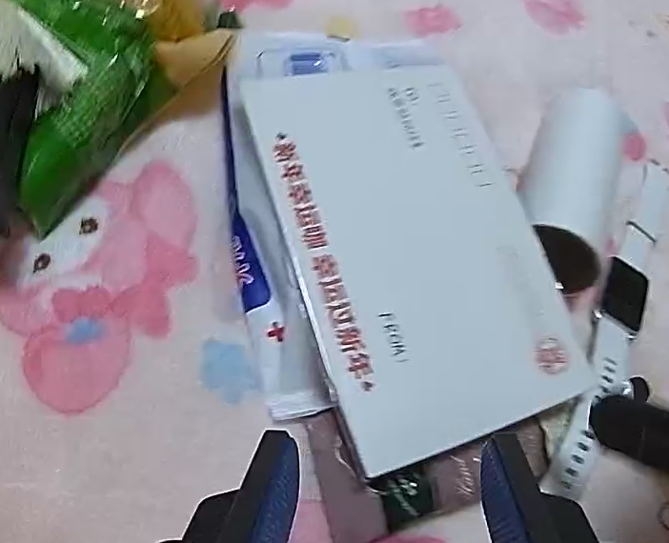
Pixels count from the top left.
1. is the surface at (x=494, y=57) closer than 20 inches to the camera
yes
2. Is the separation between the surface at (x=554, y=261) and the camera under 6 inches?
no
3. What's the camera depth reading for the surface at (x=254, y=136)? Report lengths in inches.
7.5 inches
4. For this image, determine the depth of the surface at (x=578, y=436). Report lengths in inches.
7.3 inches
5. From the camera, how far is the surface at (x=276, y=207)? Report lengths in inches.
7.1 inches
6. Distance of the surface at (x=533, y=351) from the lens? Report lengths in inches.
7.2 inches
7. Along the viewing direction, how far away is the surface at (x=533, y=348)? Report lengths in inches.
7.2 inches
